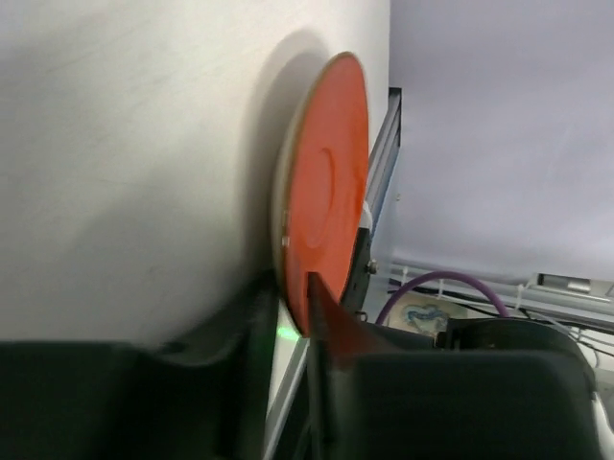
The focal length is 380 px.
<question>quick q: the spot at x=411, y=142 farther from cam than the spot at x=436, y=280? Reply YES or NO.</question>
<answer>NO</answer>
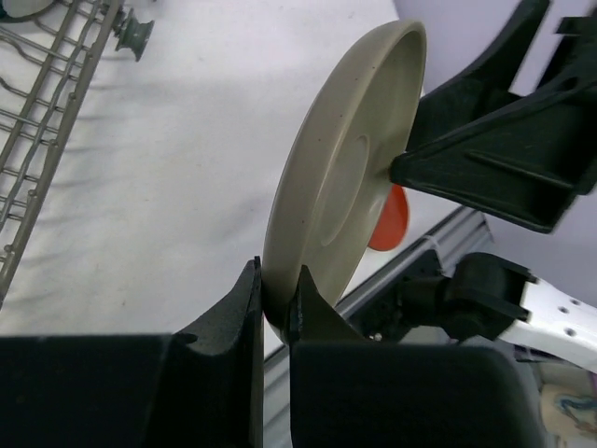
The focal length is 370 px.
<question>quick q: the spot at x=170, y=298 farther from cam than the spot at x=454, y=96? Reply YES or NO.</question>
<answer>YES</answer>
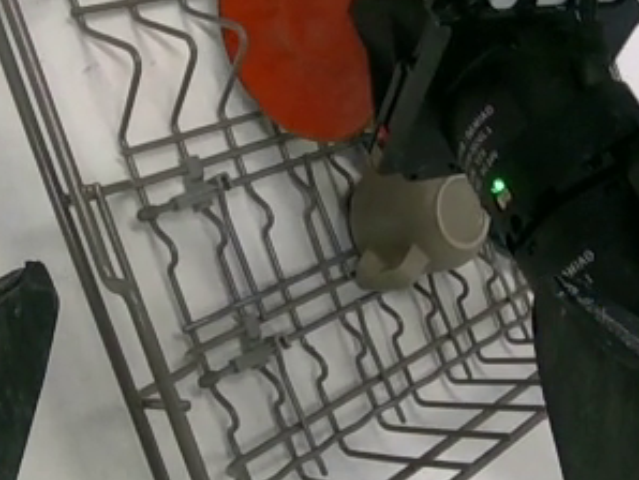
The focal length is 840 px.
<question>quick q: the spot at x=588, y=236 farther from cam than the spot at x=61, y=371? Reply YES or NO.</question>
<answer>NO</answer>
